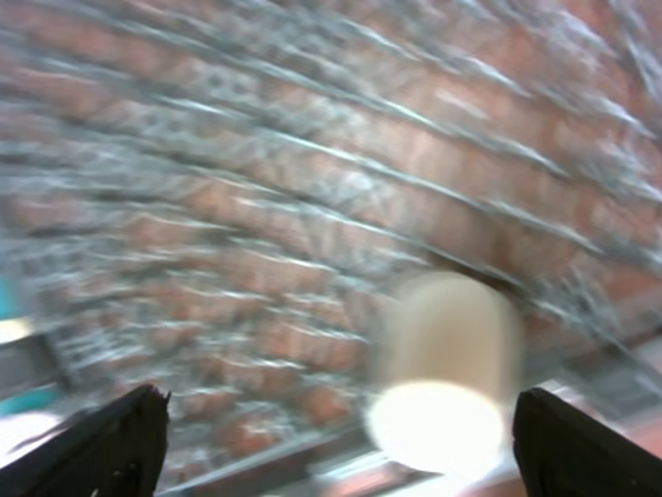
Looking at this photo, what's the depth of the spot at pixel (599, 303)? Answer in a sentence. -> As far as I can tell, the spot at pixel (599, 303) is 27.2 cm from the camera.
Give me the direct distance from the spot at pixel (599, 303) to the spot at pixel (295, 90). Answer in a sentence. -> The distance separating the spot at pixel (599, 303) and the spot at pixel (295, 90) is roughly 23.4 cm.
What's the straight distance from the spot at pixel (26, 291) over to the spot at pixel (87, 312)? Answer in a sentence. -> Between the spot at pixel (26, 291) and the spot at pixel (87, 312), the distance is 4.5 cm.
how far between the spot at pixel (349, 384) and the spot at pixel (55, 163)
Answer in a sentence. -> The segment joining the spot at pixel (349, 384) and the spot at pixel (55, 163) has a length of 26.7 cm.
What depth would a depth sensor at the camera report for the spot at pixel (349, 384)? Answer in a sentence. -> The image puts the spot at pixel (349, 384) at a depth of 31.0 cm.
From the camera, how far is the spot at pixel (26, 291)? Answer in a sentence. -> The distance between the lens and the spot at pixel (26, 291) is 33.3 cm.
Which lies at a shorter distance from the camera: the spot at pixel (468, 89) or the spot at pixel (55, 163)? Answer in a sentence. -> Of the spot at pixel (468, 89) and the spot at pixel (55, 163), the one in front from the camera's view is the spot at pixel (468, 89).
